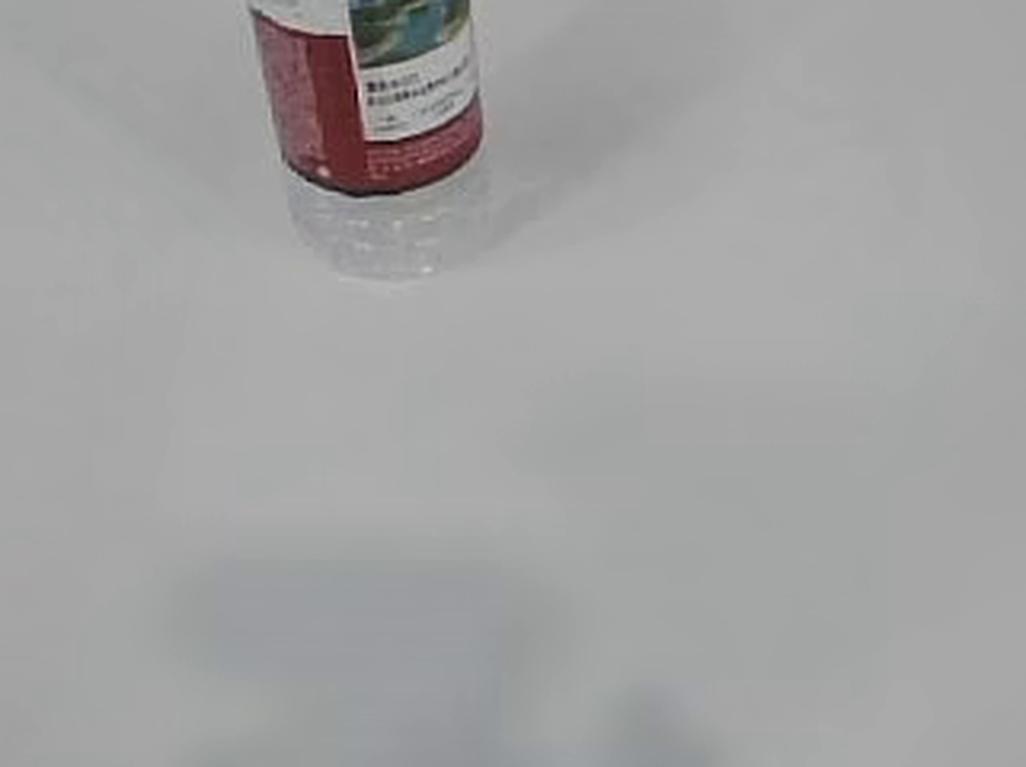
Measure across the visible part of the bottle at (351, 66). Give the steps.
True span ≈ 5.7 cm
Opposite edges: (266, 75), (473, 55)
Span in the image = √((473 − 266)² + (75 − 55)²) = 208 px
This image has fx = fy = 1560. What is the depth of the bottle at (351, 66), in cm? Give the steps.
Depth = focal length × true span / span in the image = 1560 × 5.7 / 208 = 42.8 cm
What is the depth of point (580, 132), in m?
0.54
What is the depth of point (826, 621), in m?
0.41
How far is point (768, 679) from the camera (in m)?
0.40
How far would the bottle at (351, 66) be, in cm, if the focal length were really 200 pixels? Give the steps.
Depth = focal length × true span / span in the image = 200 × 5.7 / 208 = 5.5 cm
